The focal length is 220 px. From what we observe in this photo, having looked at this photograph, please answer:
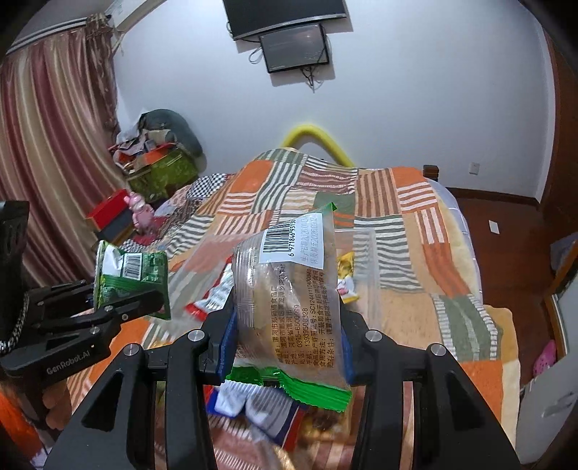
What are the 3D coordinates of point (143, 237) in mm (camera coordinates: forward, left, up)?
(943, 683, 13)

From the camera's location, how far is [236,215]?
652 millimetres

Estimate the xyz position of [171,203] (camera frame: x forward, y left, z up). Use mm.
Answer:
(1155, 639, 211)

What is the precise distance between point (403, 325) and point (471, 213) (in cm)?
153.4

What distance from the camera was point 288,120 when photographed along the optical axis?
53.66 inches

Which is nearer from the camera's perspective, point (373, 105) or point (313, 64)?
point (313, 64)

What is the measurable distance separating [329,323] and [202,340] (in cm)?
5.1

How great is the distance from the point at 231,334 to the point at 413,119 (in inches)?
61.68

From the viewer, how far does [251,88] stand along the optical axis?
1251 millimetres

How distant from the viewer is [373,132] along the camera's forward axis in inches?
49.77

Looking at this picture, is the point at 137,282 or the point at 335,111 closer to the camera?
the point at 137,282

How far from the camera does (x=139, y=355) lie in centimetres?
6.1

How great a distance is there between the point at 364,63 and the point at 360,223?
1164mm

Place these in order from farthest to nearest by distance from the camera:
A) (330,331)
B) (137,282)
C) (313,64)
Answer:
(313,64) → (137,282) → (330,331)

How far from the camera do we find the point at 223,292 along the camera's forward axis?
0.892ft

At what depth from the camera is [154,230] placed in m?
0.968

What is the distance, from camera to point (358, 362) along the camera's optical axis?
2.62 inches
